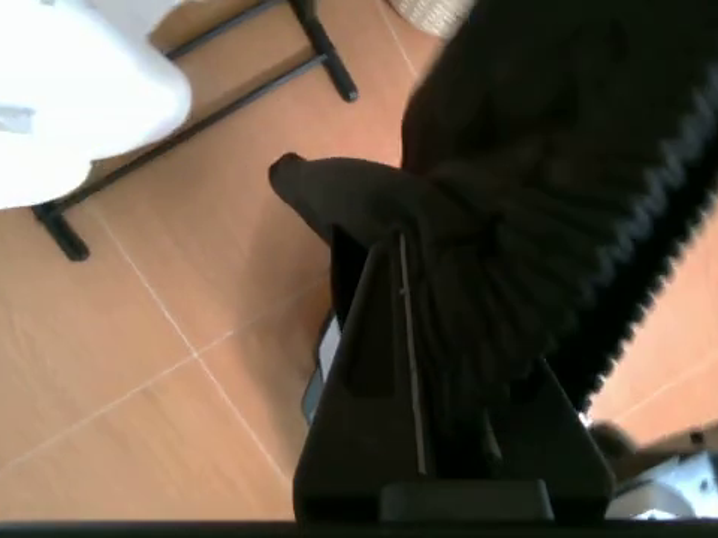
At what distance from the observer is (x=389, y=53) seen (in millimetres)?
1205

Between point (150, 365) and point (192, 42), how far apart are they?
0.78 meters

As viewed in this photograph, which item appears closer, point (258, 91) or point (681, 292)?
point (258, 91)

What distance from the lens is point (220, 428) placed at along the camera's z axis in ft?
4.29

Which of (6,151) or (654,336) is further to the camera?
(654,336)

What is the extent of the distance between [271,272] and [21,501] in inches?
33.98

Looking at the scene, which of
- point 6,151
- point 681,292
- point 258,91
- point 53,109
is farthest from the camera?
point 681,292

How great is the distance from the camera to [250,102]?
3.829 ft

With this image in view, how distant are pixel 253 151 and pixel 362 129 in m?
0.27

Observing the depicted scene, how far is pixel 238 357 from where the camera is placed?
128.3 centimetres

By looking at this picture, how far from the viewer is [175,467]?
1.31 m

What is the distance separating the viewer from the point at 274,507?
1.35 metres

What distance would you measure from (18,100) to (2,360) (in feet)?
3.18

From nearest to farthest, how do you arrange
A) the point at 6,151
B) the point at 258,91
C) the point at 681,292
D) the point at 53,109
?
the point at 6,151
the point at 53,109
the point at 258,91
the point at 681,292

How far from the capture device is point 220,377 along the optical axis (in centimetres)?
128.7

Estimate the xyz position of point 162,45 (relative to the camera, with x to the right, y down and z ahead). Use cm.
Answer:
(-44.1, -50.5, 112.7)

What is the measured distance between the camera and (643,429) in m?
1.46

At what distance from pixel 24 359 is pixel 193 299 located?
0.42 m

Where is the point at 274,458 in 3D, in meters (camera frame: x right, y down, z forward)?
(-0.225, 0.511, 1.334)

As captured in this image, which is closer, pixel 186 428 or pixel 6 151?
pixel 6 151

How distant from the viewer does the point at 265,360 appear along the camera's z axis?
1293 millimetres

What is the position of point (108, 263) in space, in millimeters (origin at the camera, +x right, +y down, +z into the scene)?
(-598, -12, 1207)

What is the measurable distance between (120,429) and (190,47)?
95.5cm
